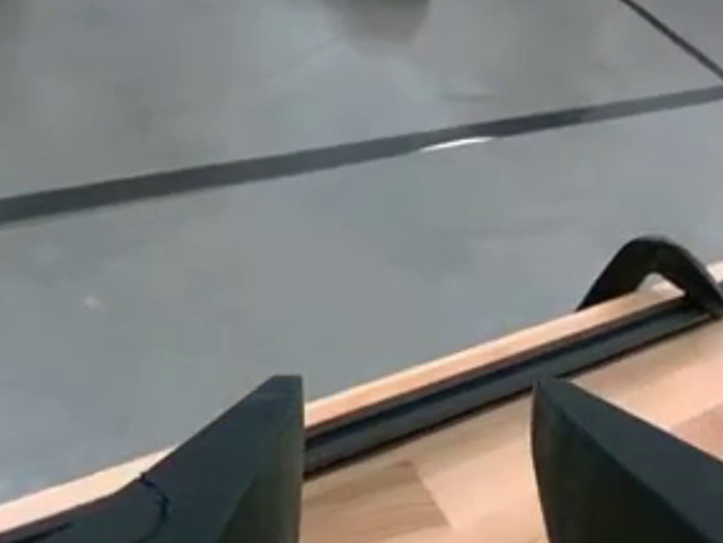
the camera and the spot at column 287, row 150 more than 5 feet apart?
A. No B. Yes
B
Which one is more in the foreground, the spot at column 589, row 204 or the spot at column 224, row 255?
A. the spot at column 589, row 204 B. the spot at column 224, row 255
B
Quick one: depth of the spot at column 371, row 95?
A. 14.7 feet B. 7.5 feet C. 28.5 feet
B
